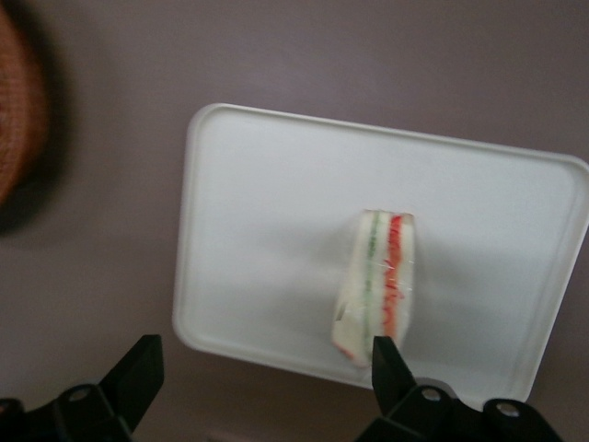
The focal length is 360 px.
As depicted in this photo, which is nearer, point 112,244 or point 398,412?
point 398,412

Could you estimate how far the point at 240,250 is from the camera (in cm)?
36.8

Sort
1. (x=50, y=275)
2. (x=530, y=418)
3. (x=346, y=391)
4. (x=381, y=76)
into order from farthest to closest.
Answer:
(x=50, y=275)
(x=346, y=391)
(x=381, y=76)
(x=530, y=418)

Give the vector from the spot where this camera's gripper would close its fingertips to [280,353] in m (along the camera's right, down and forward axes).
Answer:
(-0.006, 0.085, 0.220)

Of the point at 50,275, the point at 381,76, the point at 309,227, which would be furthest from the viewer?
the point at 50,275

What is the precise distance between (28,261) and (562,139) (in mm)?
559

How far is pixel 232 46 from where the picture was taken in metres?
0.331

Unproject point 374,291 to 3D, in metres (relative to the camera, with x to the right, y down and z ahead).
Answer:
(0.070, 0.059, 0.322)

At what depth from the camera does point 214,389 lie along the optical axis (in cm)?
40.5

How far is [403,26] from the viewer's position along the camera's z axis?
0.306 meters

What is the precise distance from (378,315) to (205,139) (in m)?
0.234

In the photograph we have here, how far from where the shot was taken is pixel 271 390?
39.4 cm

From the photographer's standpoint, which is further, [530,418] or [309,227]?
[309,227]

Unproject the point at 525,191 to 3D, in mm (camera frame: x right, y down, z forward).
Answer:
(204, -31, 317)

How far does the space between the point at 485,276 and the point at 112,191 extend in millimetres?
385

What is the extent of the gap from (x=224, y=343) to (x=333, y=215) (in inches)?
7.32

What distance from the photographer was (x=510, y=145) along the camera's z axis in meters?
0.311

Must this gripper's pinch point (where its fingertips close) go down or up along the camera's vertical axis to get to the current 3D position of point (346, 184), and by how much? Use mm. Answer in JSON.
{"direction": "up", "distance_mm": 91}

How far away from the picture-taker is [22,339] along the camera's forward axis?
16.99 inches

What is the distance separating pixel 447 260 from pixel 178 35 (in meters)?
0.333

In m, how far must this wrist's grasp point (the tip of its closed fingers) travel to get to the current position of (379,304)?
0.181

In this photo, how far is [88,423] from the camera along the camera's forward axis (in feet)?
0.293

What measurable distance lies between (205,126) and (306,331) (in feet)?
0.759

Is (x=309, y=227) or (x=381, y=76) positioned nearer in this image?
(x=381, y=76)

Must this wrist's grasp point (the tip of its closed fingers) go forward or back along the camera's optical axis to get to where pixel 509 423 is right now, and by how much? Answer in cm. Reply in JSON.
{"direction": "back", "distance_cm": 7.4}

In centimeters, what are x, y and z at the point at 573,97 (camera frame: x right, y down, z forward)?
(23.1, -10.7, 29.7)

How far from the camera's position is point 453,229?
1.090 ft
